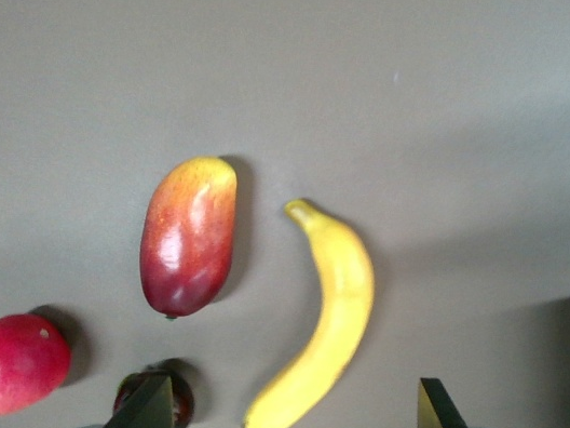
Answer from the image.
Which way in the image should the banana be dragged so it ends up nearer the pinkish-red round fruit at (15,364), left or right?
left
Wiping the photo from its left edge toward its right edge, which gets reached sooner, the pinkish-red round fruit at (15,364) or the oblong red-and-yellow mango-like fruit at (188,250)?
the pinkish-red round fruit
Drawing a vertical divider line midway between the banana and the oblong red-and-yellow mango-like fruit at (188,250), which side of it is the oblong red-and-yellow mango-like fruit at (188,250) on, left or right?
left
